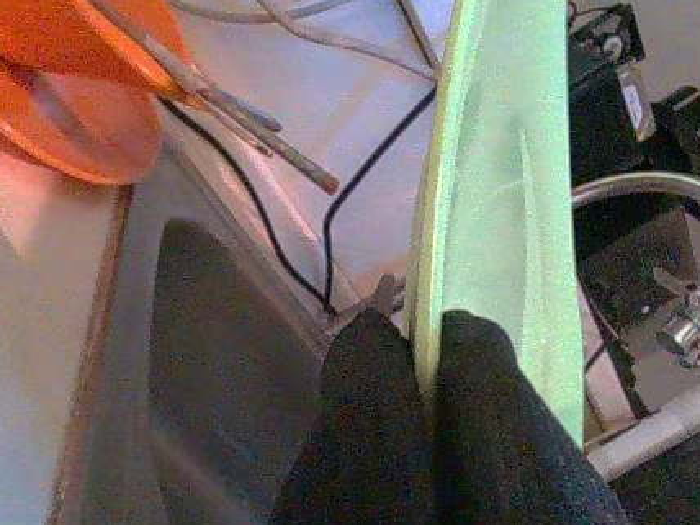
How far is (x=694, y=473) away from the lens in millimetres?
573

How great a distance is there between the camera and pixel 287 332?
1.777 feet

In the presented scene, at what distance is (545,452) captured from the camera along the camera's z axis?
6.6cm

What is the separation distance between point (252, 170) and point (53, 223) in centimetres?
31.4

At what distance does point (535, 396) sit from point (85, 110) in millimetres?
308

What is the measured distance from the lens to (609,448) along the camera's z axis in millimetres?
622

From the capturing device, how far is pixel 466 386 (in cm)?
7.5

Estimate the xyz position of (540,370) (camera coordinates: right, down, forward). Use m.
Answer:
(0.059, 0.034, 0.205)

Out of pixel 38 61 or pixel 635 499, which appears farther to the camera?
pixel 635 499

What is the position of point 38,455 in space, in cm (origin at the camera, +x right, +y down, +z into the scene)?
(-8.5, 5.3, 17.7)

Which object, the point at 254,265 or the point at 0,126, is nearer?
the point at 0,126

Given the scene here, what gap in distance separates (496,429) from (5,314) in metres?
0.178

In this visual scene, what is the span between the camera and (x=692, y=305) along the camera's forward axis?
0.397 m

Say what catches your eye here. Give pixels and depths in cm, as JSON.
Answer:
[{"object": "plate", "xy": [502, 151], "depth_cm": 17.7}]

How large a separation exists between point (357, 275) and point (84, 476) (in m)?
0.472

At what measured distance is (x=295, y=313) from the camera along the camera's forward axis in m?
0.570

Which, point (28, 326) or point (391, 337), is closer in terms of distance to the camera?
point (391, 337)

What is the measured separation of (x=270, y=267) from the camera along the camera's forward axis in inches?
21.99
